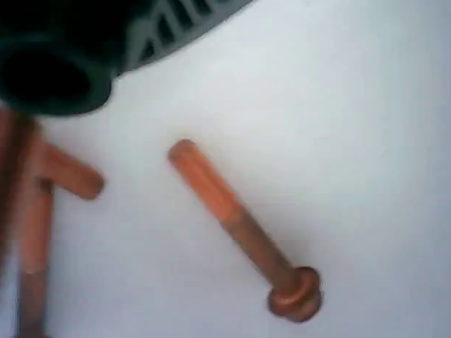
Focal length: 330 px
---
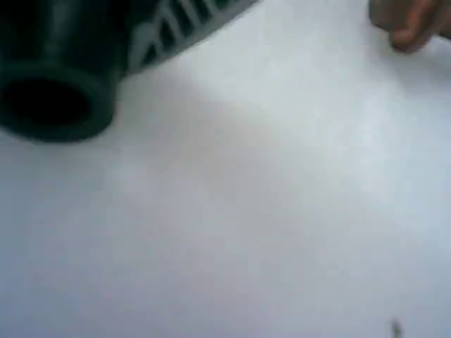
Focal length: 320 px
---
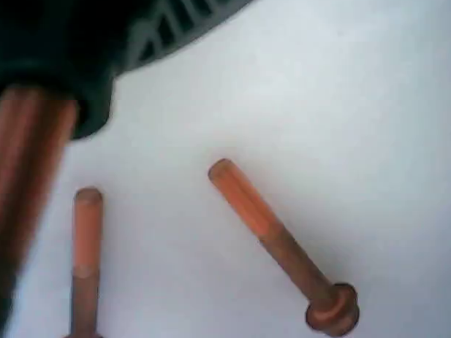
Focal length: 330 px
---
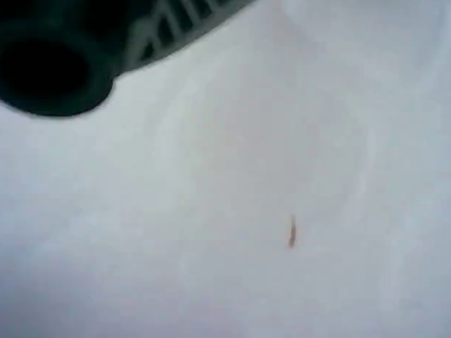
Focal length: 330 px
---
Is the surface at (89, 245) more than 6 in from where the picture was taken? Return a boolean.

false

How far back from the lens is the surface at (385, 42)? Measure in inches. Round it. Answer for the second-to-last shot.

4 in

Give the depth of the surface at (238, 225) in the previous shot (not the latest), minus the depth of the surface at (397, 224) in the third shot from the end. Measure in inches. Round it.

4 in

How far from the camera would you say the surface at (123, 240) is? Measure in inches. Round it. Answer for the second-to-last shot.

5 in

